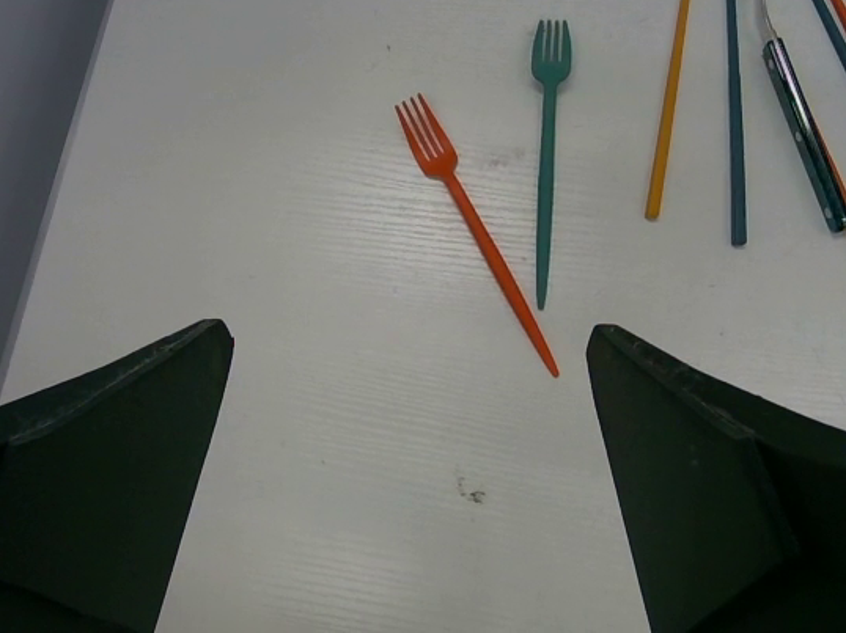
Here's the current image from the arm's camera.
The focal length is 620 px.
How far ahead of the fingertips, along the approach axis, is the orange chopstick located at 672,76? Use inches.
9.1 inches.
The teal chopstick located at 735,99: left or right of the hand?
Right.
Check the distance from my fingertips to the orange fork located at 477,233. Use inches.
7.9 inches.
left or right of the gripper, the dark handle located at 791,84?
Right.
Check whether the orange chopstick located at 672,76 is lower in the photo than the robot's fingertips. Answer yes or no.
No.
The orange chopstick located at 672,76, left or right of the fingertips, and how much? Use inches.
5.7 inches to the right.
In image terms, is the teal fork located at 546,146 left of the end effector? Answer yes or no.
No.
